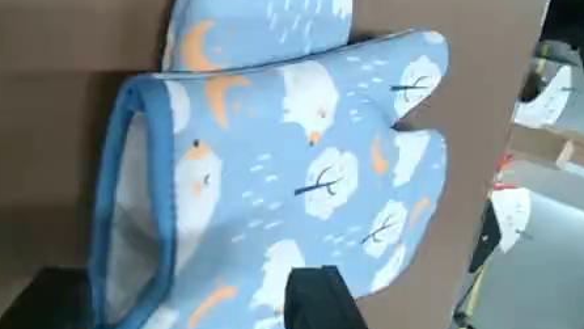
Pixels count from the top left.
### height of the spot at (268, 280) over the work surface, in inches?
1.6

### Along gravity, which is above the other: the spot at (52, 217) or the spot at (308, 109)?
spot at (308, 109)

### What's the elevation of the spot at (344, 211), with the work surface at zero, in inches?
1.5

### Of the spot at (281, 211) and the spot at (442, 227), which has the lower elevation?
spot at (442, 227)

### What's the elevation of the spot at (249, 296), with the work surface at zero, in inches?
1.6

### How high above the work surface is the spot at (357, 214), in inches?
1.4

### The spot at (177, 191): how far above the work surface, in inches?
1.9

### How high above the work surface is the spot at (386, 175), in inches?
1.3

